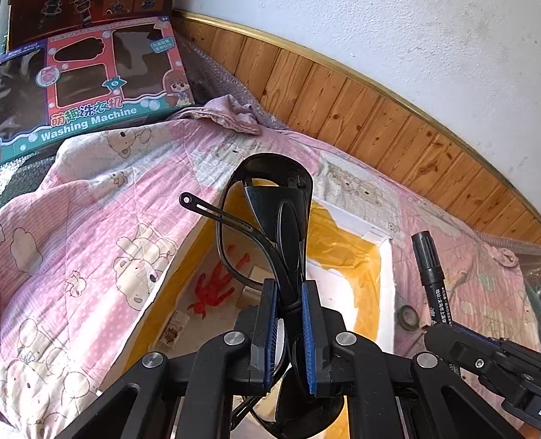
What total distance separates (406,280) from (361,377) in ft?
1.582

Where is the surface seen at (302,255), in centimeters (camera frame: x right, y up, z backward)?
(1.5, -1.7, -12.5)

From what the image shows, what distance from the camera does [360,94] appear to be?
0.579 meters

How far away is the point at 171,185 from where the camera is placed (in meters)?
0.440

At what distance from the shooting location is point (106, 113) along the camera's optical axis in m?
0.412

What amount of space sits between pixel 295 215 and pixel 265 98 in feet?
2.047

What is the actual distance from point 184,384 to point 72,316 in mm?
286

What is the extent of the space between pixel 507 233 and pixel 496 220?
0.094 metres

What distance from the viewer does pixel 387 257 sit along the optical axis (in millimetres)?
322

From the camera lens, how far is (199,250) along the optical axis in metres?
0.320

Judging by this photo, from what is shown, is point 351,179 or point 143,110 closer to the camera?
point 143,110

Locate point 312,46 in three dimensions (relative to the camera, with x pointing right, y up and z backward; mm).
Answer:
(95, 422, -539)

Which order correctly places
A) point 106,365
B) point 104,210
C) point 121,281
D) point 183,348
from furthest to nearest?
1. point 104,210
2. point 121,281
3. point 183,348
4. point 106,365

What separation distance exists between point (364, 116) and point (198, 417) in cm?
69.5

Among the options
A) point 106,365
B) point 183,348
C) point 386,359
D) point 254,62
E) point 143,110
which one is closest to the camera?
point 386,359

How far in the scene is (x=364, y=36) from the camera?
48.6 cm

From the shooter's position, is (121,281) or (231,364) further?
(121,281)

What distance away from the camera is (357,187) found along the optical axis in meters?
0.635

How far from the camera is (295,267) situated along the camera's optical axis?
0.121 m

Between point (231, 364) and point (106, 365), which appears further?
point (106, 365)

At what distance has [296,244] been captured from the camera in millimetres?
124

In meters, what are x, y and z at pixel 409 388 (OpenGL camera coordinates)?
(0.042, -0.052, -0.061)

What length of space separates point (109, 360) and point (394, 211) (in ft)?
2.156
